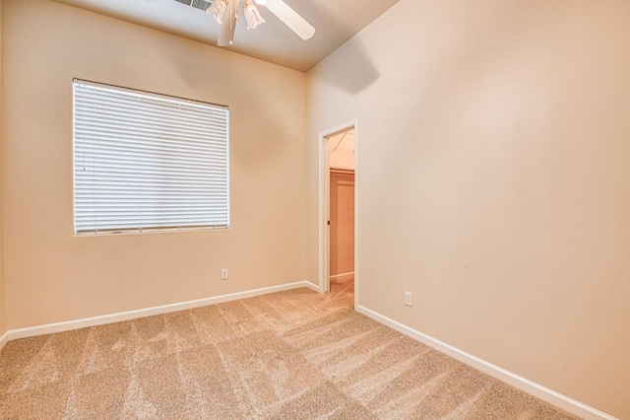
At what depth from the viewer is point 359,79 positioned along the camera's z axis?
9.78 feet

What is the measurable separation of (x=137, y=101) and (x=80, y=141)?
2.20 feet

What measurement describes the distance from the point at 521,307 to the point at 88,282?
11.9 feet

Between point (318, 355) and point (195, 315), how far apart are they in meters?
1.55

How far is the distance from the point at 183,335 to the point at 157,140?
2023 millimetres

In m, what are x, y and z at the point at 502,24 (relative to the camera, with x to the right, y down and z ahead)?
(1.25, -1.24, 1.83)

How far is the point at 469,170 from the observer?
6.70 ft

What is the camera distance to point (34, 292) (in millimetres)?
2455

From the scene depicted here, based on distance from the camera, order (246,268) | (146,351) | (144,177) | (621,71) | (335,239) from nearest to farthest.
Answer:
(621,71), (146,351), (144,177), (246,268), (335,239)

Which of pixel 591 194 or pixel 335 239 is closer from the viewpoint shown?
pixel 591 194

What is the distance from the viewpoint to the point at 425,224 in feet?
7.70

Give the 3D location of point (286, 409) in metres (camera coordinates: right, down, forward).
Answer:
(-0.16, 1.15, 1.58)

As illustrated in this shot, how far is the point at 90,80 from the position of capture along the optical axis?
2.63 meters

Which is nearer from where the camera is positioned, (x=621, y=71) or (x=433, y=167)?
(x=621, y=71)

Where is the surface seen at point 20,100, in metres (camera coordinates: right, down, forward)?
(-2.55, -0.95, 2.38)

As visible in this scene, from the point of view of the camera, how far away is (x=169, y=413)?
1562mm

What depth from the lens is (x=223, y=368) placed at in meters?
2.00

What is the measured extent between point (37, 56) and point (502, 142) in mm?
3875

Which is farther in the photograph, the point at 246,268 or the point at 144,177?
the point at 246,268

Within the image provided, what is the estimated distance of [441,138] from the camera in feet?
7.24

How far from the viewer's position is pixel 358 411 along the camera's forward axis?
157cm

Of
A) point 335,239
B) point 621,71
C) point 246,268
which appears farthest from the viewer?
point 335,239

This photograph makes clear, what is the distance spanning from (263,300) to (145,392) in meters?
1.74
